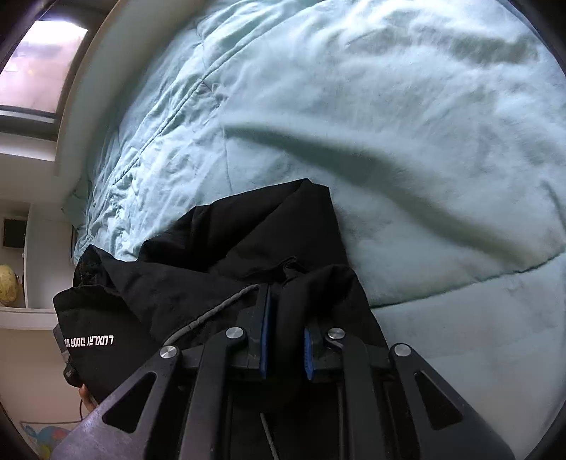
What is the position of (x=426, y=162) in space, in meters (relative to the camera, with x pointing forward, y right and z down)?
(0.113, 0.094, -0.048)

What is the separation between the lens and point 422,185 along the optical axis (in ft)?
0.381

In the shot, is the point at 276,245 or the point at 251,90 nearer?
the point at 276,245

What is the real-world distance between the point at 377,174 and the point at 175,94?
36.2 cm

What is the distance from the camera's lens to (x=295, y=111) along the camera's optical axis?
0.166 metres

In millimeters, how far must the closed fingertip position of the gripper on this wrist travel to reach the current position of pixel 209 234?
93

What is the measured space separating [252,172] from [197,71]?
0.778ft

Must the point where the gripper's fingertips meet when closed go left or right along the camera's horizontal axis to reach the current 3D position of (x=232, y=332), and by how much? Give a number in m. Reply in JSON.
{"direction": "left", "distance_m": 0.020}

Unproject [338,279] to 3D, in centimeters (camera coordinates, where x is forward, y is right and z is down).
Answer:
(11.8, 3.2, 2.3)

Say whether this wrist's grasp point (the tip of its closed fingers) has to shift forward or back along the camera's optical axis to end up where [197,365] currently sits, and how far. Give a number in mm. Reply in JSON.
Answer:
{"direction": "back", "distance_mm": 65}

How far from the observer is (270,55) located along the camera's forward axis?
0.178 meters

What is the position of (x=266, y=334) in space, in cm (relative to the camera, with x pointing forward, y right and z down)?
(8.2, -0.6, 3.9)

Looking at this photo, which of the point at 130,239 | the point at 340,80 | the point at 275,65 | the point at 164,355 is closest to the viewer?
the point at 164,355

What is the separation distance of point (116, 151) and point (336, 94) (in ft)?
1.958

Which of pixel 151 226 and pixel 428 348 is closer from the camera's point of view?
pixel 428 348

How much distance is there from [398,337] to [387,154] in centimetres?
12.7

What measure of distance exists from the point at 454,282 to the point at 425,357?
0.058 metres

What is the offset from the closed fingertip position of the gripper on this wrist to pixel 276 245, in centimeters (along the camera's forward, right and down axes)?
(2.3, -0.4, -3.1)

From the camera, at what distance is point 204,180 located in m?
0.238

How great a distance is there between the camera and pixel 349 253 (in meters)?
0.150

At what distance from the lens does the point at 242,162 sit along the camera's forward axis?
0.676 feet

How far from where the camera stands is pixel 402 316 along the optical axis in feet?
0.416

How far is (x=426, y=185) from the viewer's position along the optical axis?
0.375 feet

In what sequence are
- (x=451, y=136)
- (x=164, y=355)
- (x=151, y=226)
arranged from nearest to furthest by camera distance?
(x=164, y=355) → (x=451, y=136) → (x=151, y=226)

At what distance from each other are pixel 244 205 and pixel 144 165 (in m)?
0.305

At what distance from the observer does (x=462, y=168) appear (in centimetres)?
9.8

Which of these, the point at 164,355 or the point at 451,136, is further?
the point at 451,136
